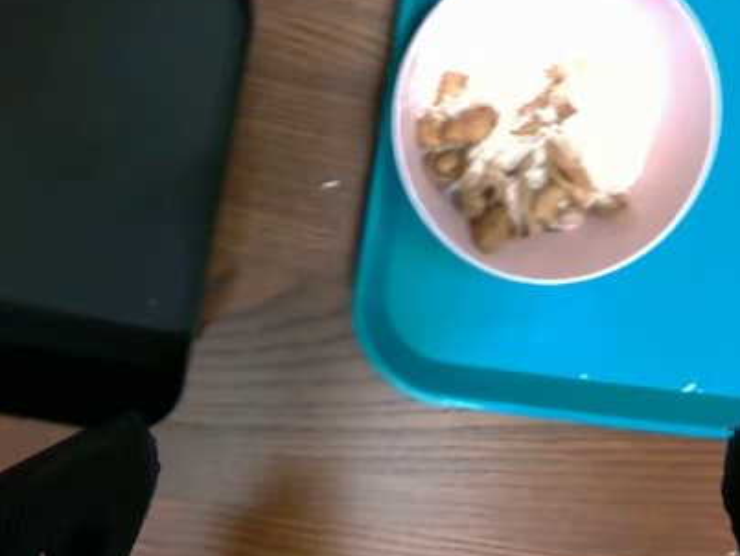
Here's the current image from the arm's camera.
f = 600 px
<question>sideways and vertical correction to aim the gripper at the bowl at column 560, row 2? Answer in a sentence.</question>
<answer>I'd say 4.5 cm right and 5.2 cm up.</answer>
<question>Seen from my wrist camera, is the black tray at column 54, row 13 above or below my line, and how far? Tell me briefly.</question>
<answer>Estimate: 4.8 cm up.</answer>
<question>lateral offset of the black tray from the gripper fingers? Tell me briefly.</question>
<answer>Around 14.8 cm left.</answer>
